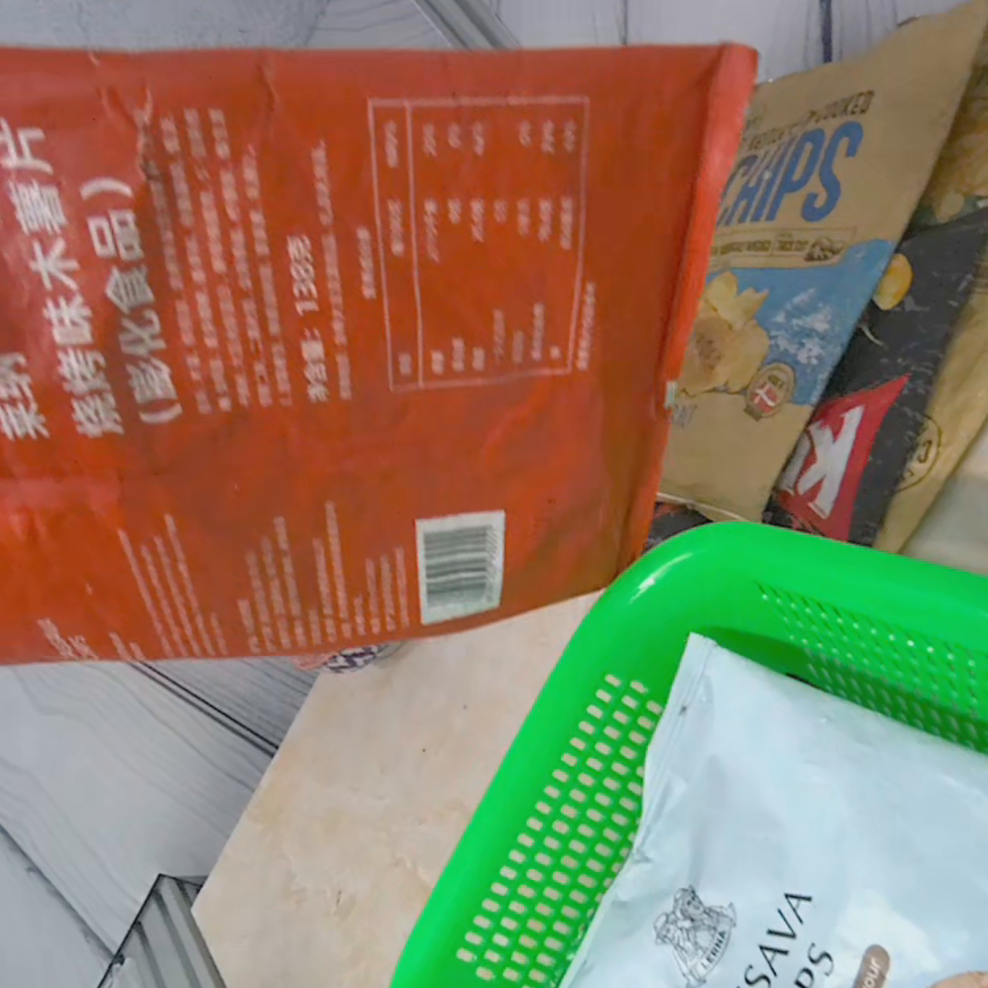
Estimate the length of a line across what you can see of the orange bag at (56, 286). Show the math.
Real span ≈ 13.7 cm
Edges: (56, 51), (57, 657)
Apparent span = √((57 − 56)² + (657 − 51)²) = 606 px
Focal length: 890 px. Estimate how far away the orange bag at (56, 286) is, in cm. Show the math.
Distance from the camera = focal length × real span / apparent span = 890 × 13.7 / 606 = 20.1 cm
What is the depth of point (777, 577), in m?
0.32
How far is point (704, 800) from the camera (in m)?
0.34
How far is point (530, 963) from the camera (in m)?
0.37
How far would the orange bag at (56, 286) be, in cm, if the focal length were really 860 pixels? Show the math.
Distance from the camera = focal length × real span / apparent span = 860 × 13.7 / 606 = 19.4 cm
